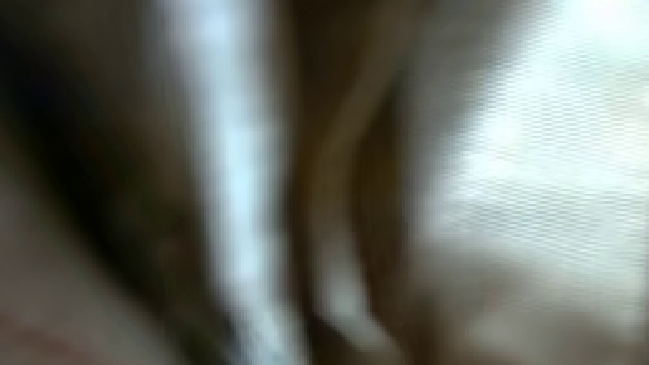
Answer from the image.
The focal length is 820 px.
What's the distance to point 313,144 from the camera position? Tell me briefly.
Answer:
From the viewpoint of this photo, point 313,144 is 119 mm away.
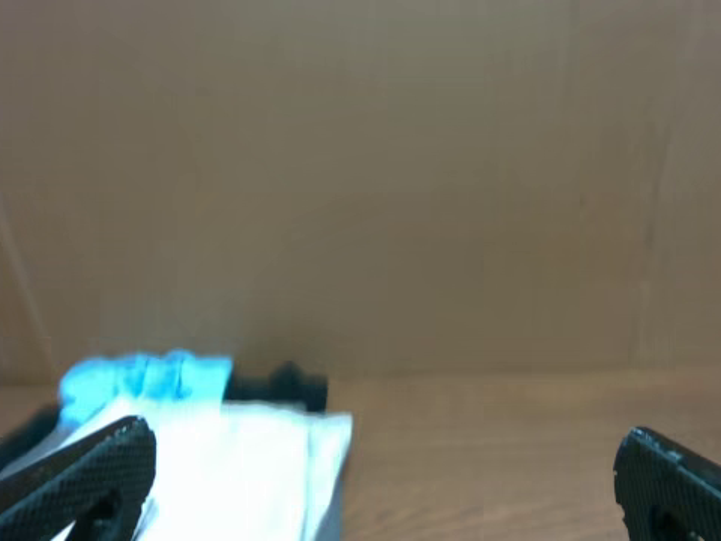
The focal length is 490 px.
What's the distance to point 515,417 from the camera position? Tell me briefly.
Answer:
From the viewpoint of this photo, point 515,417 is 581 mm away.
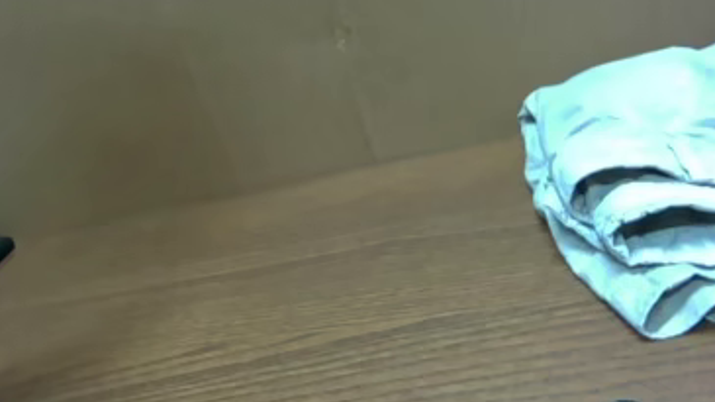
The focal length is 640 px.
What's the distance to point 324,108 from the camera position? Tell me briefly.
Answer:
From the viewpoint of this photo, point 324,108 is 617 mm away.
